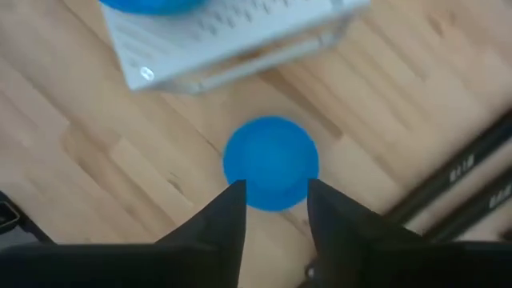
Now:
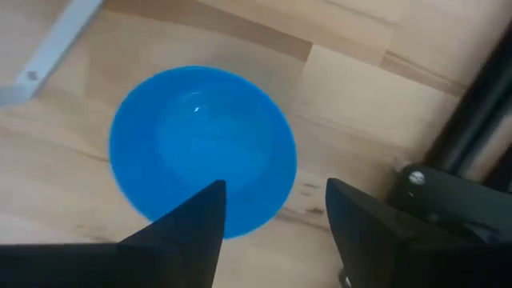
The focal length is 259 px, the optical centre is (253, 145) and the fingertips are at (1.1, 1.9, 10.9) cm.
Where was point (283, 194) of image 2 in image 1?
[293, 201]
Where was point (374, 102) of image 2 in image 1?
[364, 177]
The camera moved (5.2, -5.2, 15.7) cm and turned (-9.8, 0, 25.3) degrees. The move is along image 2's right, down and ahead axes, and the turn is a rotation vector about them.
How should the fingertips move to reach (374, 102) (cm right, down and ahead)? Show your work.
Match in image 1: (364, 177)
Lens distortion: small
Corrected for the turn = (364, 177) rotated by (9.8, 0, -25.3) degrees = (358, 83)
Shift in y = 83 − 102 = -19 px
Pixels from centre = 83 − 145 = -62 px
Depth = (focal length × move down − pixels from centre × move ahead) / shift = (259 × (-5.2) − (-62) × 15.7) / (-19) = (-1346.8 − (-973.4)) / (-19) = -373.4 / (-19) = 19.7 cm
Right of the camera = (x − centre x) × depth / focal length = (374 − 253) × 19.7 / 259 = 9.2 cm
Down from the camera = (y − centre y) × depth / focal length = (102 − 145) × 19.7 / 259 = -3.3 cm
From the fingertips = (right, down, depth) − fingertips = (9.2, -3.3, 19.7) − (1.1, 1.9, 10.9) = (8.1, -5.2, 8.8) cm
If I closed now, would that point be between the fingertips? no
